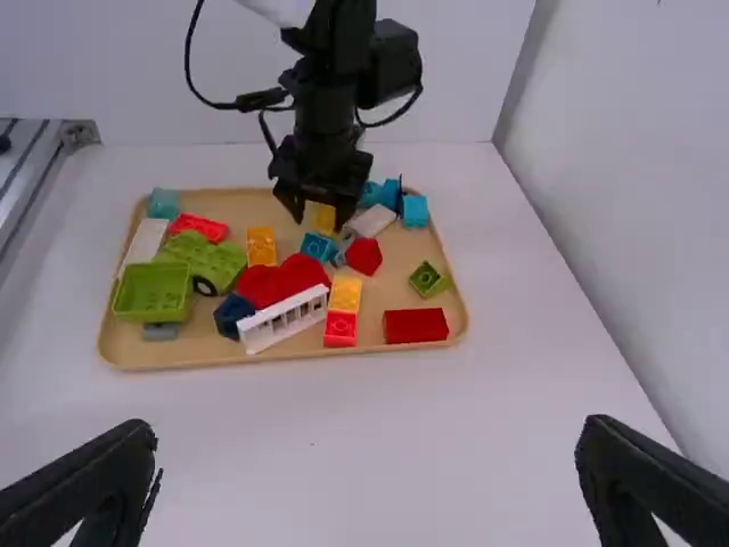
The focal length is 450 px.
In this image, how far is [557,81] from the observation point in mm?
632

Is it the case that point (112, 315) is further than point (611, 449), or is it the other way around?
point (112, 315)

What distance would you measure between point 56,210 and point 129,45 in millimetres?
235

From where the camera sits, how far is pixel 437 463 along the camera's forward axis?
0.394 m

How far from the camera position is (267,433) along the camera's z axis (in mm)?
398

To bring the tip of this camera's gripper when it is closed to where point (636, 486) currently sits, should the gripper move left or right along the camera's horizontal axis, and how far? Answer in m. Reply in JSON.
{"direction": "right", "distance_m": 0.045}

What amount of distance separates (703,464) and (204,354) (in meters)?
0.499

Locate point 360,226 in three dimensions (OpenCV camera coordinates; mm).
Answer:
(-7, -67, 571)

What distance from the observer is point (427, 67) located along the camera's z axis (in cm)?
66.5

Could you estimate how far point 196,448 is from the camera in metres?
0.383

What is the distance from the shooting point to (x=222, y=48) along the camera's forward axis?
1.967ft

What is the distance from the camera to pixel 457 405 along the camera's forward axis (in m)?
0.435

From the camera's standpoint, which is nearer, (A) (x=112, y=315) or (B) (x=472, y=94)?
(A) (x=112, y=315)

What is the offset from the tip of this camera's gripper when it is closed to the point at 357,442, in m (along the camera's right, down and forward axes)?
(-0.009, 0.112, 0.305)

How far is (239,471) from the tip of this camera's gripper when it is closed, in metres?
0.325

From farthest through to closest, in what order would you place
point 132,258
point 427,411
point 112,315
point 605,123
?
1. point 605,123
2. point 132,258
3. point 112,315
4. point 427,411

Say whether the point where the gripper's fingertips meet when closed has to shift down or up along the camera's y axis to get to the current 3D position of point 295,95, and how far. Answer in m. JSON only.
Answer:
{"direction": "up", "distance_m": 0.197}

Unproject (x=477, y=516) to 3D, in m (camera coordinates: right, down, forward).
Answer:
(0.093, 0.197, 0.368)

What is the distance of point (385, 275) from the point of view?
1.760ft

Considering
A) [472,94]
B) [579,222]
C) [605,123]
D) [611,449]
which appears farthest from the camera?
[472,94]

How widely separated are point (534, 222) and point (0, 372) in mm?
647

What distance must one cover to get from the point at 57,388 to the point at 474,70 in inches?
26.47

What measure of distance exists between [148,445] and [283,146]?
42.6 cm

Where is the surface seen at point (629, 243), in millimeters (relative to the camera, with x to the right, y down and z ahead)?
(305, -41, 513)

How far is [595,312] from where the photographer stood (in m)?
0.537

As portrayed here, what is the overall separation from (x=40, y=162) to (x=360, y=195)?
434 millimetres

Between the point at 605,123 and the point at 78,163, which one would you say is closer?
the point at 605,123
